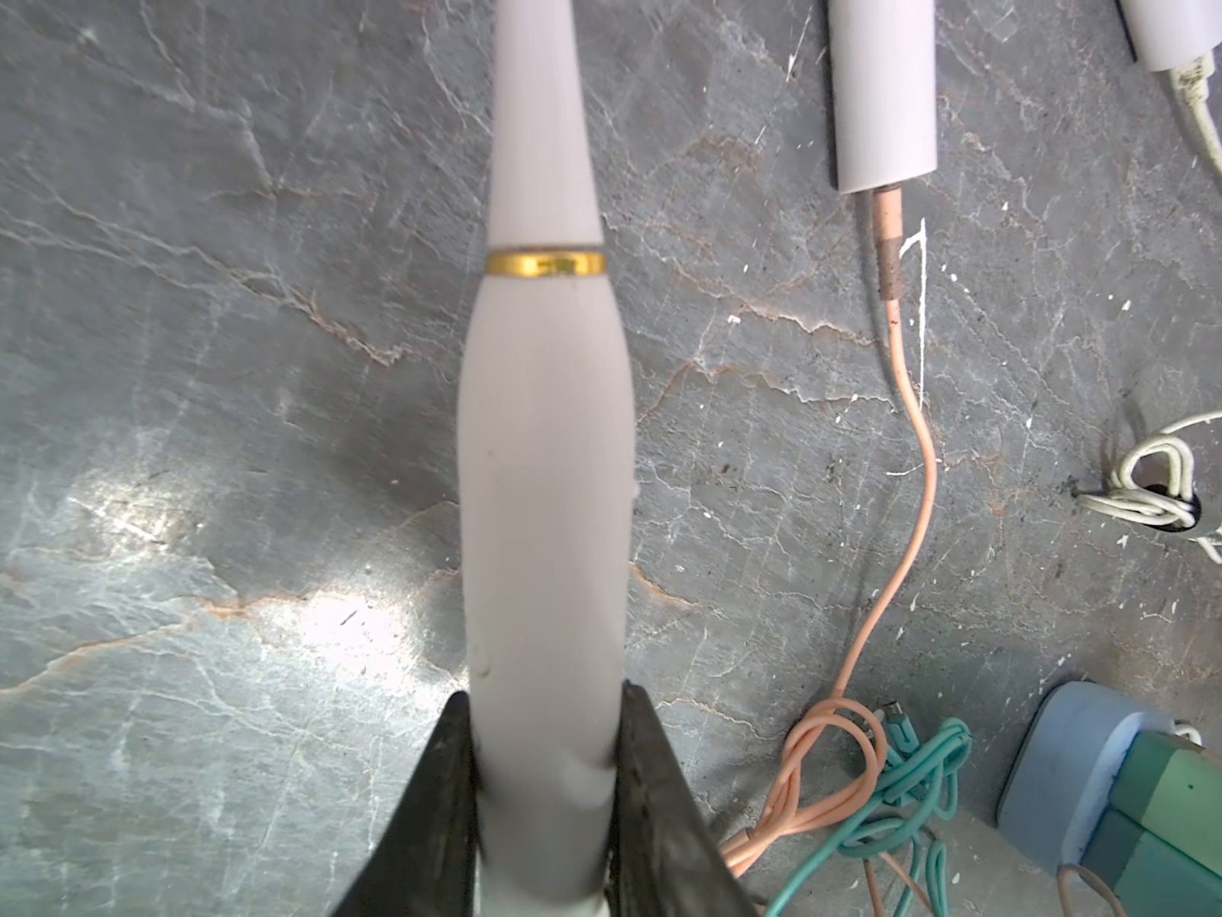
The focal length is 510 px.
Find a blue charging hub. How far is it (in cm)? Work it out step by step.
Pixel: (1055, 763)
Edge pixels: (1014, 848), (1123, 694)
Apparent size = sqrt((1123 - 1014)^2 + (848 - 694)^2) = 189 px
True size: about 9.6 cm
Distance from the camera = focal length * true size / apparent size = 510 * 9.6 / 189 = 25.9 cm
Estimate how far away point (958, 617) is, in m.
0.24
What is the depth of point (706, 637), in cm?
17.8
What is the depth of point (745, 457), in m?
0.17
